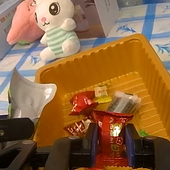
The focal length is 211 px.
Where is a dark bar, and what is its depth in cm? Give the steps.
Pixel: (123, 104)
Endpoints: (111, 100), (139, 106)
Span in pixels = √((139 − 111)² + (106 − 100)²) = 29 px
Physical span ≈ 4.5 cm
Distance = focal length × physical span / span in pixels = 211 × 4.5 / 29 = 32.7 cm
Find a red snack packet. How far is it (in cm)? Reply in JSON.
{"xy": [111, 136], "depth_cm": 13.8}
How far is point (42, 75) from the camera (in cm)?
38.3
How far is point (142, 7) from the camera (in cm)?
64.4
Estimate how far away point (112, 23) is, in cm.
58.8
